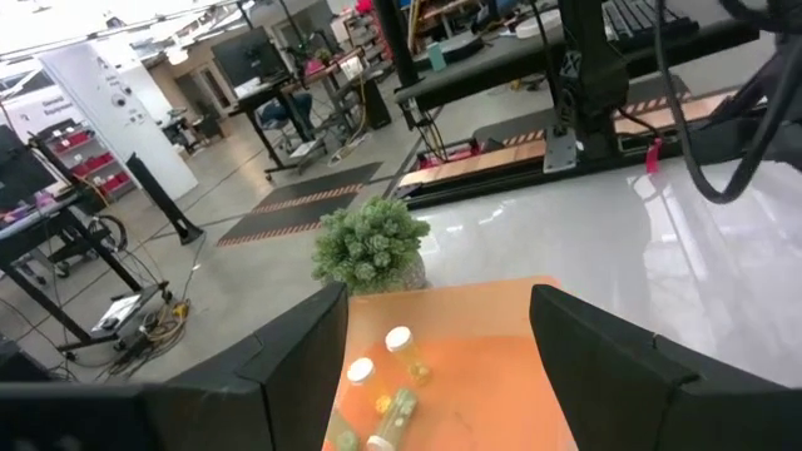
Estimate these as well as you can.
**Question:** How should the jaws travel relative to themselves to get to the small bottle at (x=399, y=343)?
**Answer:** 16 mm to the left; 183 mm down; 236 mm forward

